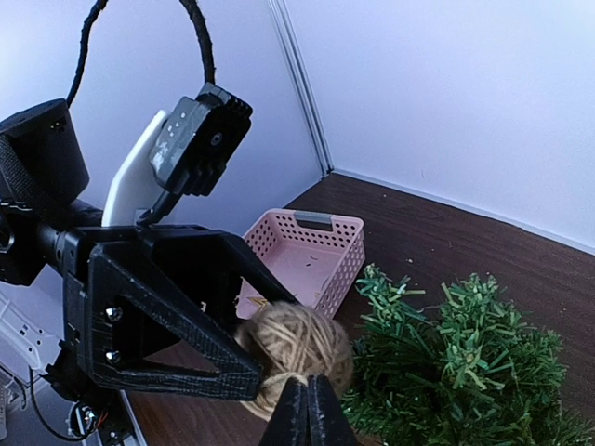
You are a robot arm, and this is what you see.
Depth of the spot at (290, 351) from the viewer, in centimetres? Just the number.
10.7
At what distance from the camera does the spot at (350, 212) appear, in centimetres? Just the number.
68.7
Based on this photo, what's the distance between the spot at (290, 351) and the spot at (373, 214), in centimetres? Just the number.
57.9
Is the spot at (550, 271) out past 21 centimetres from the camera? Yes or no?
Yes.
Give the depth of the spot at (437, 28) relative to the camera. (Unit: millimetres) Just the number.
439
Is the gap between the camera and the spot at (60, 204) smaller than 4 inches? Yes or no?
No.
